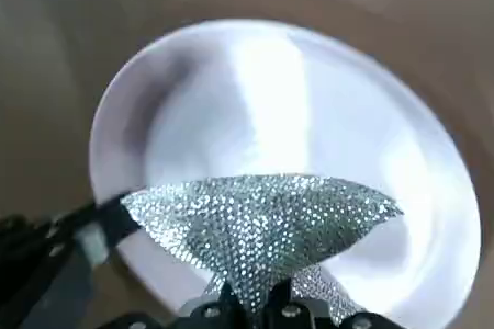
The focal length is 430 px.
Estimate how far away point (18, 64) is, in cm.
23.7
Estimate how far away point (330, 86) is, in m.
0.18
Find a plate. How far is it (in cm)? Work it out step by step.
Pixel: (226, 97)
Edges: (115, 77), (480, 231)
Size in the image = √((480 - 115)² + (231 - 77)²) = 396 px
Real size ≈ 18.1 cm
Distance from the camera = focal length · real size / size in the image = 430 · 18.1 / 396 = 19.7 cm
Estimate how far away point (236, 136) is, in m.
0.21
